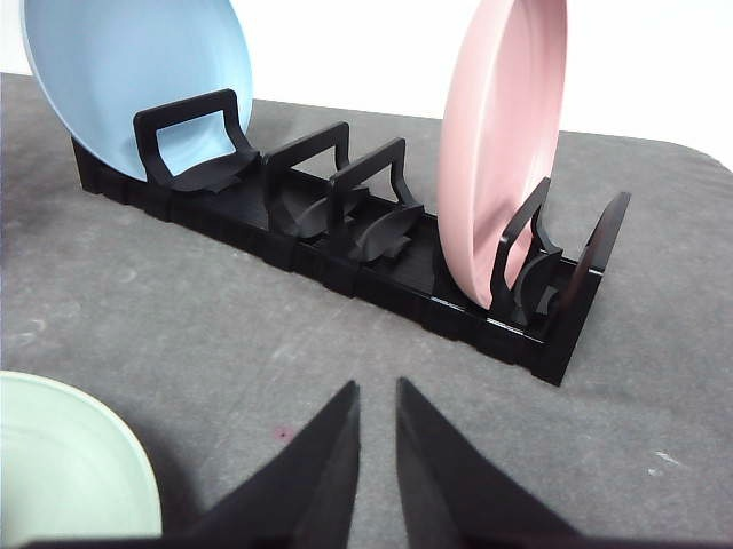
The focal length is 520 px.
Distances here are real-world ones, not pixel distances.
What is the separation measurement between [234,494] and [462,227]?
0.196 m

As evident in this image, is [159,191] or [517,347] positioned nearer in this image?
[517,347]

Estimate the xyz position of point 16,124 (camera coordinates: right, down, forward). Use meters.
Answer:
(-0.372, -0.154, 0.536)

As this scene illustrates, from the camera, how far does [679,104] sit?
671 mm

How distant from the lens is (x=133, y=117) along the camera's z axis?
0.416m

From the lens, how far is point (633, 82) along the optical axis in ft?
2.169

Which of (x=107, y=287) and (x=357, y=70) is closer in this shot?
(x=107, y=287)

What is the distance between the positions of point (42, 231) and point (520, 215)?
332 millimetres

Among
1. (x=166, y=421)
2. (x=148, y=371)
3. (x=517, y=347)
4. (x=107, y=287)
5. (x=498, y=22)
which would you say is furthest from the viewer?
(x=107, y=287)

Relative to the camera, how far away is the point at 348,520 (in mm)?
94

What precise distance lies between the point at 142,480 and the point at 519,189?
1.041 feet

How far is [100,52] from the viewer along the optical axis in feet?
1.280

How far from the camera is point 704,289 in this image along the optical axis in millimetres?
401

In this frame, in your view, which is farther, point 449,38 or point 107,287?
point 449,38

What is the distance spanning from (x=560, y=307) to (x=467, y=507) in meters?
0.246

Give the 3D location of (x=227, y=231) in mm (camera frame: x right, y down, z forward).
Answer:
(-110, -31, 382)

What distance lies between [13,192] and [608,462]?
463mm

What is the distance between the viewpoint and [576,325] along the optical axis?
10.89 inches

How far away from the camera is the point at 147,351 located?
288 mm

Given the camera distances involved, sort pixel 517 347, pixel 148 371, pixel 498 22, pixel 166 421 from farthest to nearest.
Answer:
1. pixel 517 347
2. pixel 148 371
3. pixel 166 421
4. pixel 498 22

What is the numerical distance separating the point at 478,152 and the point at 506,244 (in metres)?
0.072

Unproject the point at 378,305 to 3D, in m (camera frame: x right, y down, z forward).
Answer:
(0.001, 0.022, 0.343)

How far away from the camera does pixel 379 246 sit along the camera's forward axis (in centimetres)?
37.2
